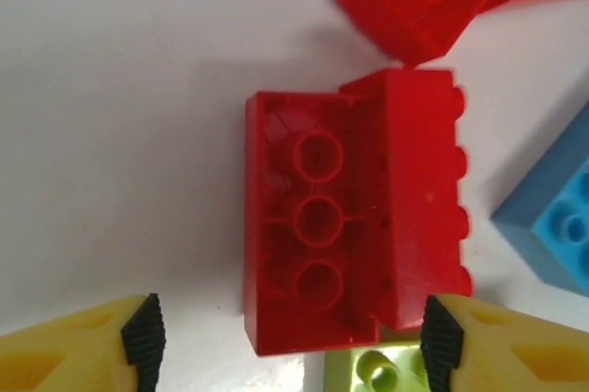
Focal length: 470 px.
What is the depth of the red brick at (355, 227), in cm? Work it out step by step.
Real span ≈ 7.0 cm
Endpoints: (349, 83), (360, 346)
Span in pixels = √((360 - 349)² + (346 - 83)²) = 263 px
Distance = focal length · real span / span in pixels = 470 · 7.0 / 263 = 12.5 cm
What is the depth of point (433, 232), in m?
0.11
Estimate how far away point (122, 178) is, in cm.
12.5
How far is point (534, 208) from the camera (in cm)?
14.2
